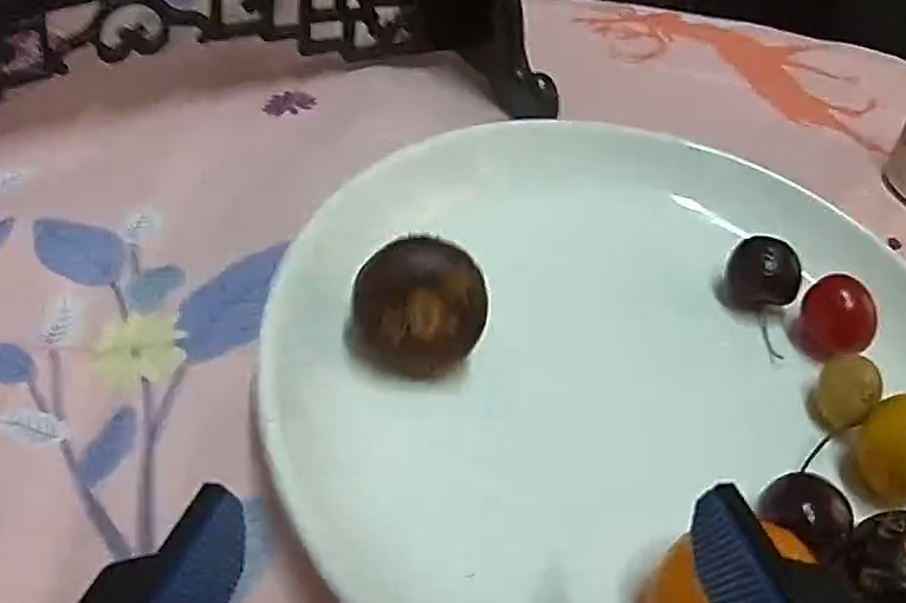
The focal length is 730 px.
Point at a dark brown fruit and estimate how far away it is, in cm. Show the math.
Location: (421, 304)
Opposite edges: (387, 369), (450, 243)
Span in the image = sqrt((450 - 387)**2 + (369 - 243)**2) = 141 px
Physical span ~ 4.2 cm
Distance = focal length * physical span / span in the image = 730 * 4.2 / 141 = 21.7 cm
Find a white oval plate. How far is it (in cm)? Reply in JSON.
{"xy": [487, 518], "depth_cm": 19.2}
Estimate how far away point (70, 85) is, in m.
0.328
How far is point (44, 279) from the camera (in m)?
0.232
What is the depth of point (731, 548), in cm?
10.3
